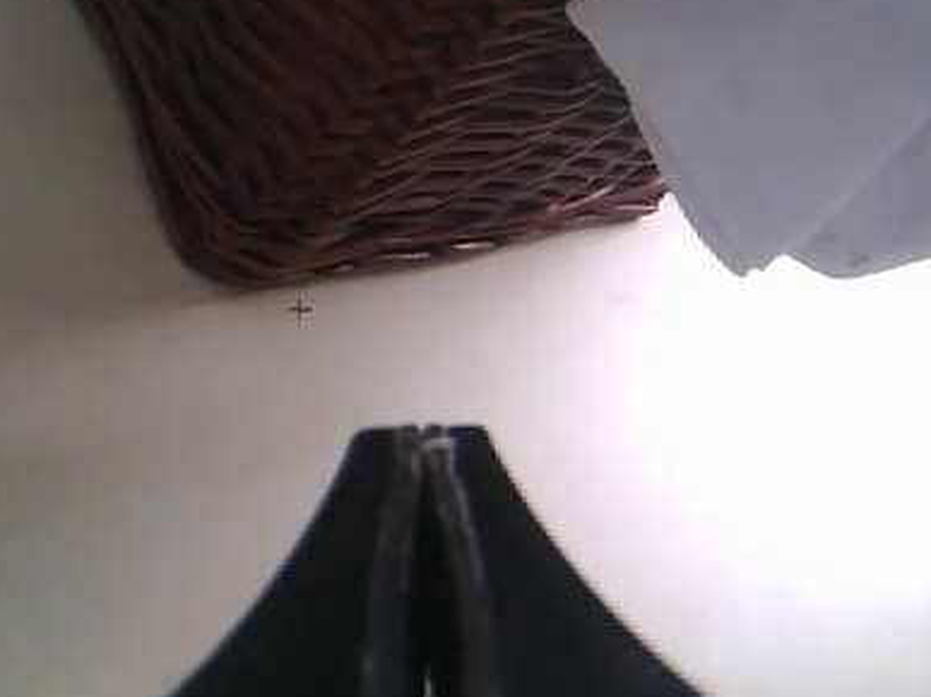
The lateral correction needed for the white fabric at (879, 54) is to the right.
Projected onto the approach axis, the distance from the fingertips to the white fabric at (879, 54) comes to seventeen centimetres.
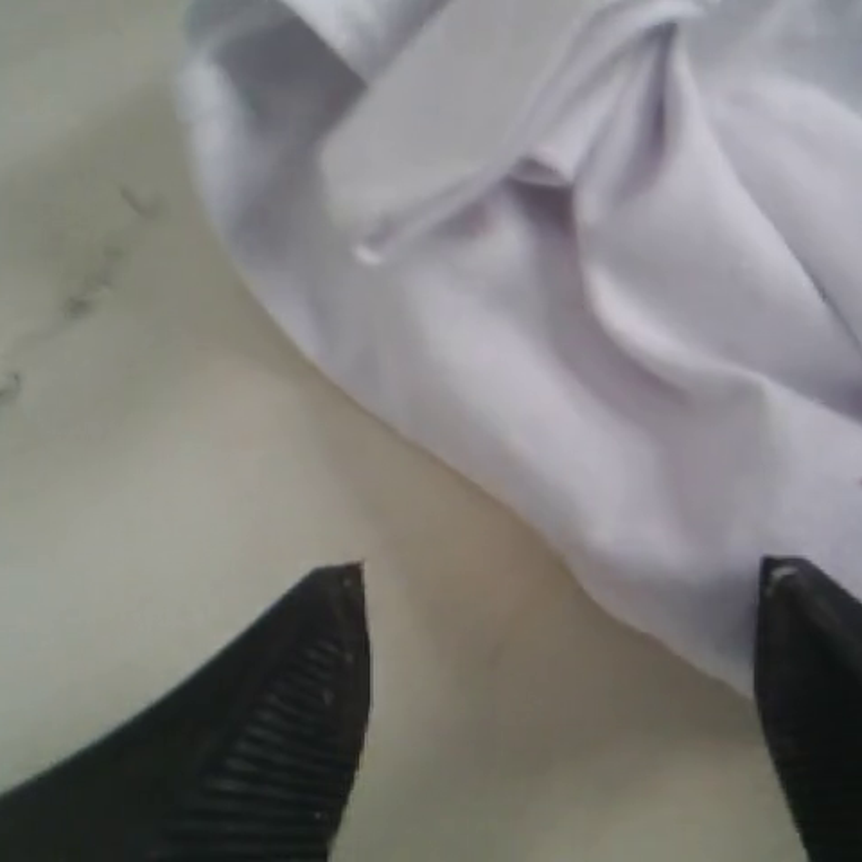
The lateral correction needed for the white fabric at (656, 259) is to the right.
Projected onto the approach axis, the distance from the fingertips to the white fabric at (656, 259) comes to four centimetres.
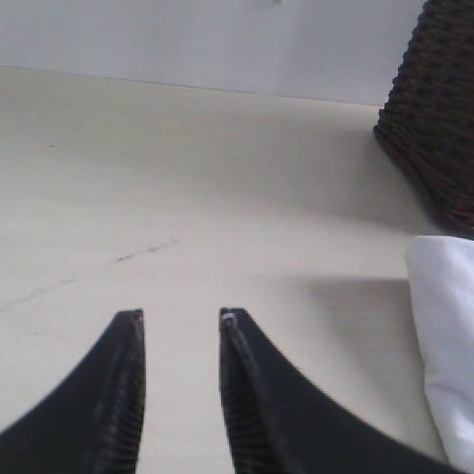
The lateral correction needed for the white fabric at (451, 271) is to the right.
Projected onto the approach axis, the distance from the fingertips to the white fabric at (451, 271) comes to nineteen centimetres.
